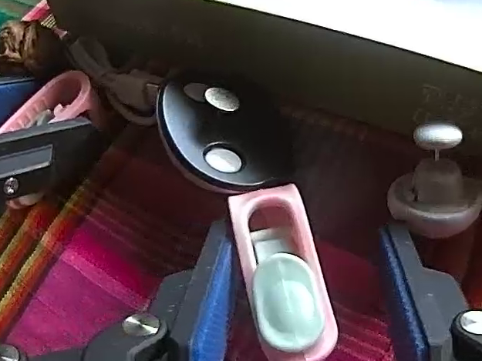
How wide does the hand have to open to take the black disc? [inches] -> 1.6 inches
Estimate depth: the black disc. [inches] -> 5.2 inches
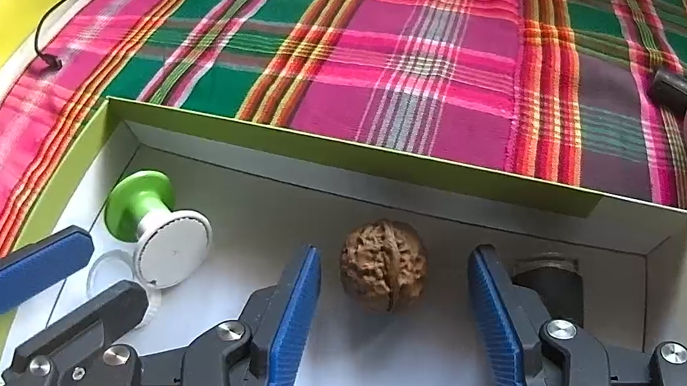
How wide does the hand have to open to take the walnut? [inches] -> 1.0 inches
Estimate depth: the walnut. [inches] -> 4.4 inches
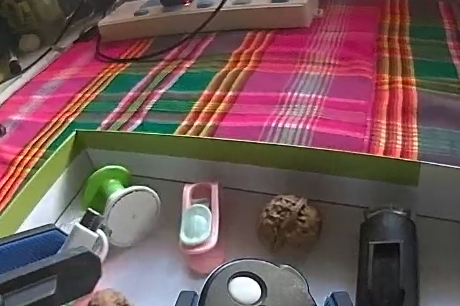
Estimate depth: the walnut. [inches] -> 6.8 inches
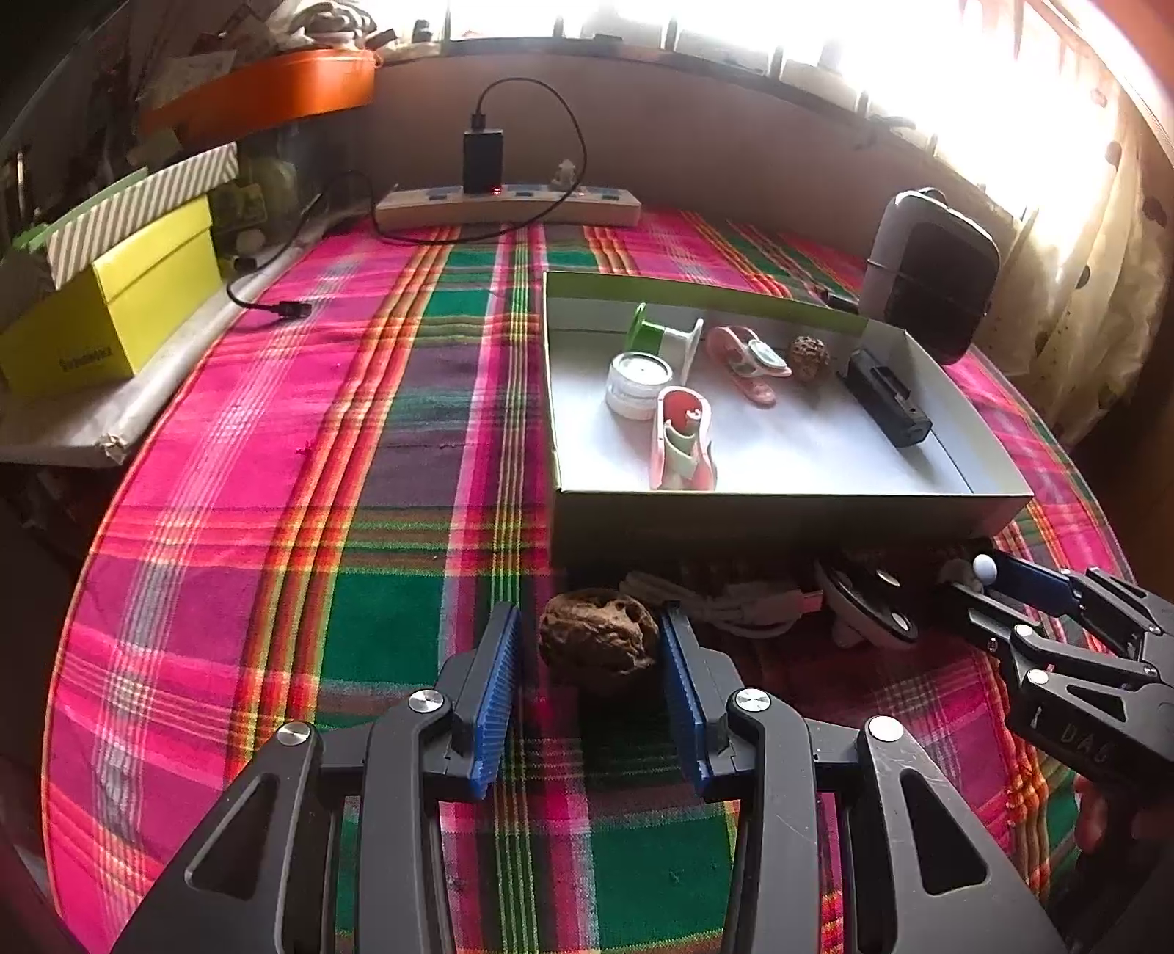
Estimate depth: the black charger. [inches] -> 13.0 inches
